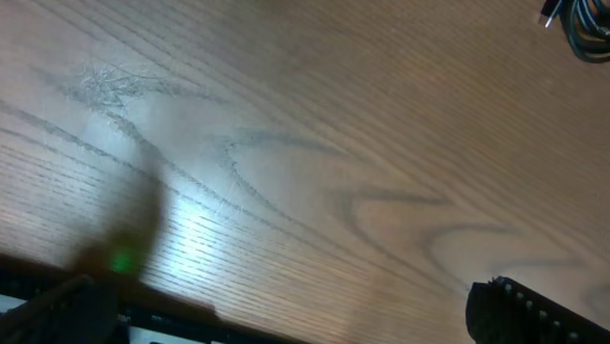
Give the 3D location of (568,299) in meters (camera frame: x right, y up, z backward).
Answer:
(0.299, -0.144, -0.447)

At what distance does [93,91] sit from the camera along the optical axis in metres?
0.26

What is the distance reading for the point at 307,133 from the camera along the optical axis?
0.987 feet

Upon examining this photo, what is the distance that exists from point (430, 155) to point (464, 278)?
15.4cm

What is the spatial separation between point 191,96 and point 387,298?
27.2 centimetres

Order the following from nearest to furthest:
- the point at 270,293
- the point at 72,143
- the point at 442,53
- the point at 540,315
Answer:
1. the point at 540,315
2. the point at 72,143
3. the point at 442,53
4. the point at 270,293

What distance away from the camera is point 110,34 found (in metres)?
0.24

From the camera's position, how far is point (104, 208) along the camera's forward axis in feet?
0.98

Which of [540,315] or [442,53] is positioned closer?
[540,315]

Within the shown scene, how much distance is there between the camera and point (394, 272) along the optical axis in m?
0.38

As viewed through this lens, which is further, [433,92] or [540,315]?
[433,92]

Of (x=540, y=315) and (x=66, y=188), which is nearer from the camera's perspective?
(x=540, y=315)

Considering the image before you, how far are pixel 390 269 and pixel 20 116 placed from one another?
33.0 centimetres

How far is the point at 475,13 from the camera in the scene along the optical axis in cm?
28.3

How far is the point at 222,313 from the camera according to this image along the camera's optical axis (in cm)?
36.7

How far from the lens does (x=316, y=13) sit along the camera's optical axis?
26.4 centimetres

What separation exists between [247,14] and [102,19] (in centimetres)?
9.3

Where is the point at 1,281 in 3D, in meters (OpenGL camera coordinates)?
(-0.238, -0.086, -0.296)

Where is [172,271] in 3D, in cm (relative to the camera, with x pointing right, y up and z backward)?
(-11.5, -8.6, -33.5)

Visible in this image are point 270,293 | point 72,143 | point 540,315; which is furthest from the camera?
point 270,293

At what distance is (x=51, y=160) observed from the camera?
0.901ft

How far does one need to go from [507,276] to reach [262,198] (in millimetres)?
279

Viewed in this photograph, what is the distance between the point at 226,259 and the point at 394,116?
18.7 cm
